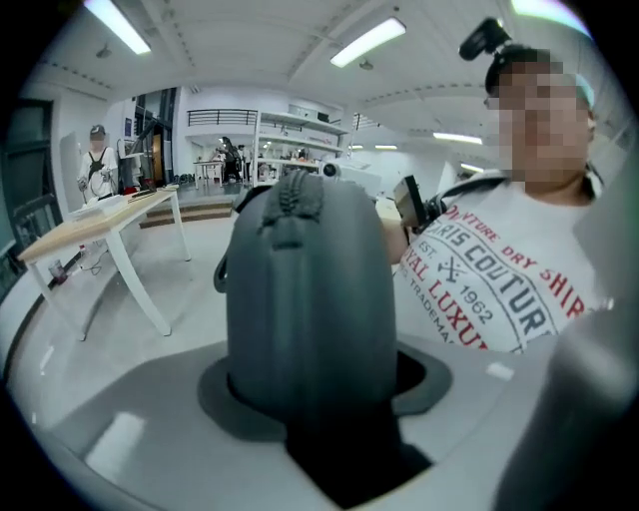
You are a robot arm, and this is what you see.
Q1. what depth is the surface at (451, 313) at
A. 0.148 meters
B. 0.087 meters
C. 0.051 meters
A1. A

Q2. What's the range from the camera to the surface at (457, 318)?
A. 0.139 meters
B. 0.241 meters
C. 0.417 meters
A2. A

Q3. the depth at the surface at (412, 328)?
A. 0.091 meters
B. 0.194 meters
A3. B

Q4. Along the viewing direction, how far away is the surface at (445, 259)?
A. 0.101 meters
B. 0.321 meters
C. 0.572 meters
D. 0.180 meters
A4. D

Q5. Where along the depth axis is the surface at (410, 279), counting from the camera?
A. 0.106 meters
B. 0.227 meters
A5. B

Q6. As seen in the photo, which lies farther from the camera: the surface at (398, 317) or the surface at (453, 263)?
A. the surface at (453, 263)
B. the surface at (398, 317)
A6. B

